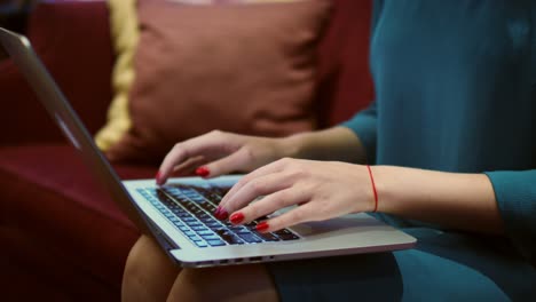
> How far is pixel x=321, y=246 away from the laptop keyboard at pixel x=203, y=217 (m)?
About 0.17 m.
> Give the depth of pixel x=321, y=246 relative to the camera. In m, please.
About 1.05 m.
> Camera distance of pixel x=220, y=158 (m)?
About 1.36 m.
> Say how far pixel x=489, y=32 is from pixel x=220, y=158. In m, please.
About 0.35 m.
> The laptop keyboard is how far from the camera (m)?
About 1.17 m.
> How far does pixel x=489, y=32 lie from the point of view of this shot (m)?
About 1.23 m.
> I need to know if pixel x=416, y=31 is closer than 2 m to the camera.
Yes.
